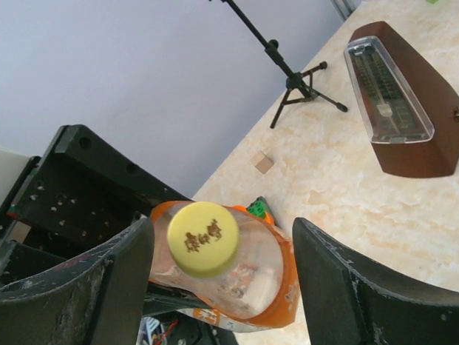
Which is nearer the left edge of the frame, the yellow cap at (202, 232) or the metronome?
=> the yellow cap
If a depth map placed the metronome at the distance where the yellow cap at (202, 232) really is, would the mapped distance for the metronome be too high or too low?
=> too low
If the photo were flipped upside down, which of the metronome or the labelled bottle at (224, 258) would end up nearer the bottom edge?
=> the metronome
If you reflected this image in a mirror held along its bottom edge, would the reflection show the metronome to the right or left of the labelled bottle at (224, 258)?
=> right
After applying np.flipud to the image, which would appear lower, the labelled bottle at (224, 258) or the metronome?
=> the metronome
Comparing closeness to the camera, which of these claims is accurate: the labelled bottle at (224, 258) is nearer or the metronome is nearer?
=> the labelled bottle is nearer
